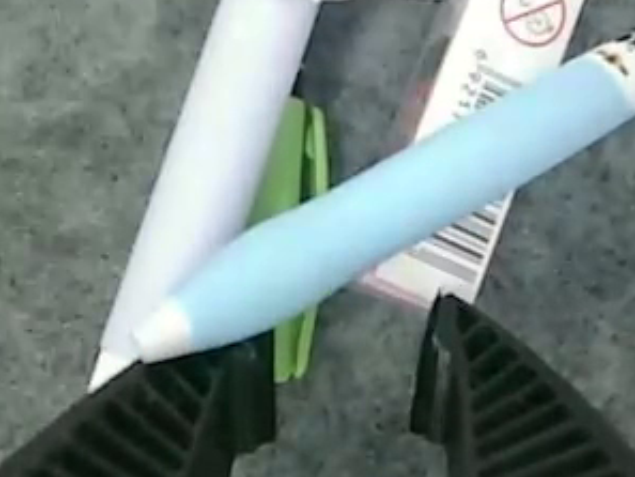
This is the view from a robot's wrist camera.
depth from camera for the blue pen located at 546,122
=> 11.9 cm
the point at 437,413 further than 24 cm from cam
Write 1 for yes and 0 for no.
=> 0
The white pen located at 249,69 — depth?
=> 11.6 cm
